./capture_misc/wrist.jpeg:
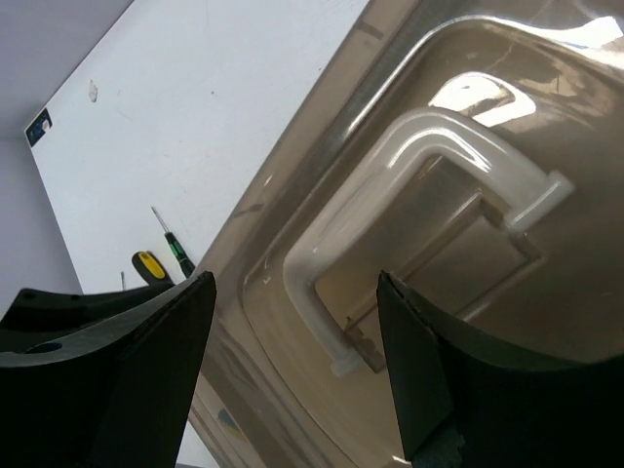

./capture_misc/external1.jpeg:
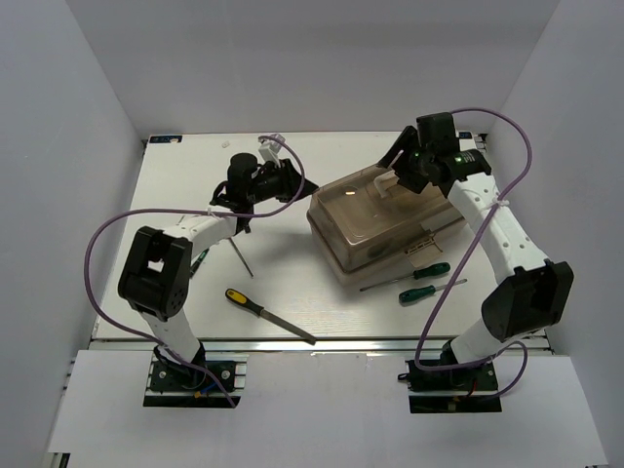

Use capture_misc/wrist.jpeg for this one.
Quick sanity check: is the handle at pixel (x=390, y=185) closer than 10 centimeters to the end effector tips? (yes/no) yes
